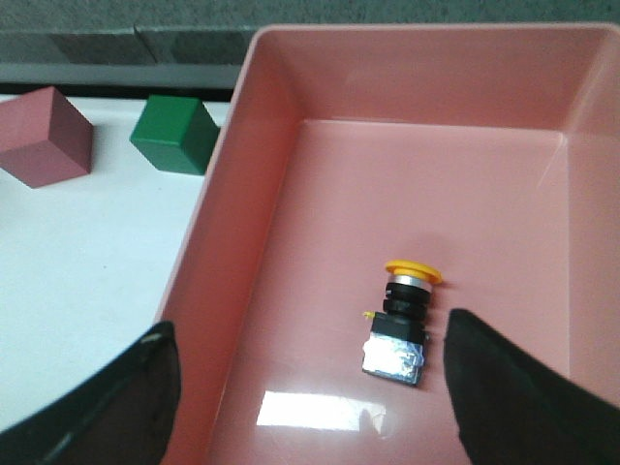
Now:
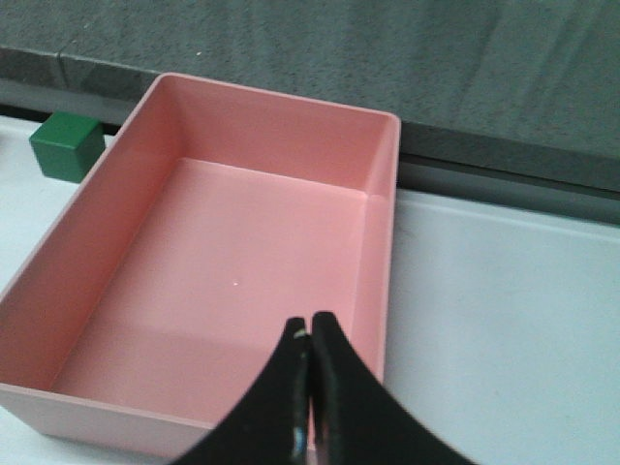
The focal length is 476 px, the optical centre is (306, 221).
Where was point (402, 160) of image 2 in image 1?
out of view
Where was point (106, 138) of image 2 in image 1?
[213, 109]
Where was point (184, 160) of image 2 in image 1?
[306, 123]
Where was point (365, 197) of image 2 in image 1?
[566, 138]
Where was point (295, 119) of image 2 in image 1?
[451, 55]
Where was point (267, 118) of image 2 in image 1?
[408, 60]
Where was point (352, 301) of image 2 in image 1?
[561, 313]
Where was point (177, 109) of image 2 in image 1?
[286, 70]
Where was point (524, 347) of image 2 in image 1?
out of view
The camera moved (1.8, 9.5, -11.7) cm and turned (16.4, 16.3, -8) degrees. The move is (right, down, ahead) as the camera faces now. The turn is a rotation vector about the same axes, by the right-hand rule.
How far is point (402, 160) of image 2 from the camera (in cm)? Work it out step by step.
In image 1: out of view, so can't triangulate
Depth by eye ≈ 51.8 cm
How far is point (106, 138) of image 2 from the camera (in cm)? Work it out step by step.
In image 1: (213, 109)
Lens distortion: small
With the camera's turn undone = (213, 109) rotated by (-16.4, -16.3, 8) degrees = (74, 221)
Disparity in y = 221 − 138 = 83 px
Pixels from centre = 221 − 221 = 0 px
Depth = (focal length × move down − pixels from centre × move ahead) / disparity = (476 × 9.5 − 0 × (-11.7)) / 83 = (4522 − 0) / 83 = 4522 / 83 = 54.5 cm
